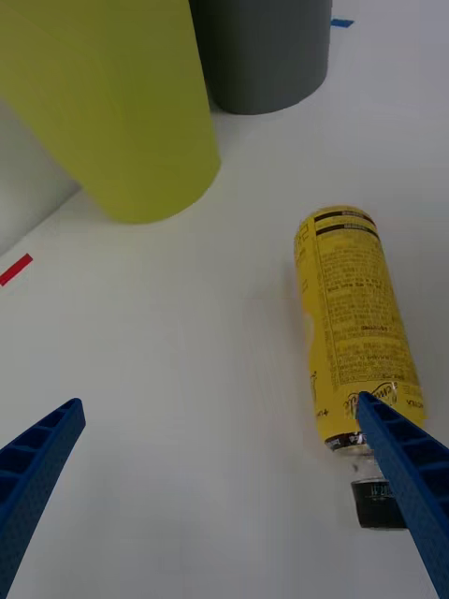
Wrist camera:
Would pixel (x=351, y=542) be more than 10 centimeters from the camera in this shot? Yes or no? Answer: Yes
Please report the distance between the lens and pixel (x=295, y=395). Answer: 26.4 centimeters
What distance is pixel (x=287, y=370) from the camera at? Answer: 27.5 centimeters
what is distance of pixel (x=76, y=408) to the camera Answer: 13.4 centimeters
